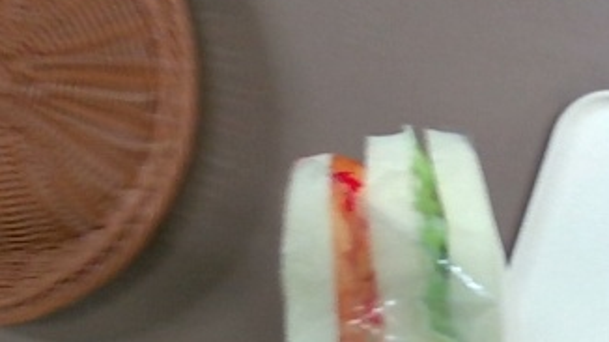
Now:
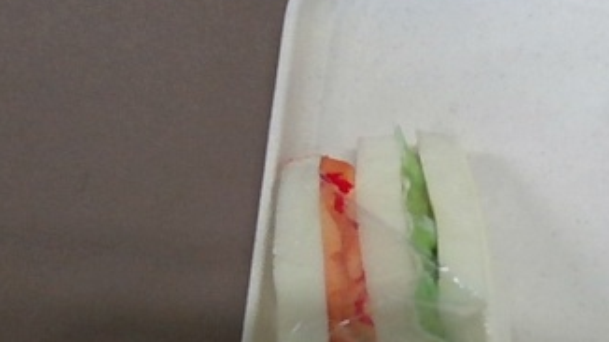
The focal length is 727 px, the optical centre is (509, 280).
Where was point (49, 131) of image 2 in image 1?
hidden
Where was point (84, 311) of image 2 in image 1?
hidden
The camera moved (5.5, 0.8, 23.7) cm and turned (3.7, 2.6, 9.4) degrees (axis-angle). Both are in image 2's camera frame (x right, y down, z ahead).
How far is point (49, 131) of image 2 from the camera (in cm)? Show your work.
In image 1: hidden, so can't triangulate
Estimated depth ≈ 21.2 cm
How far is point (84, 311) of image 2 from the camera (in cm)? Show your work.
In image 1: hidden, so can't triangulate
Estimated depth ≈ 21.8 cm
